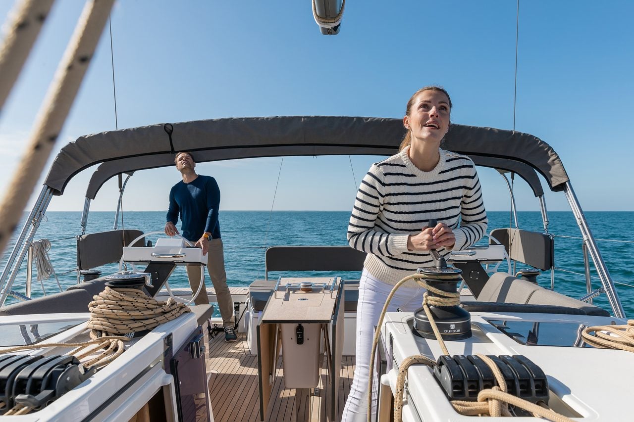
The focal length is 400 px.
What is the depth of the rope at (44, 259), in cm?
295.9
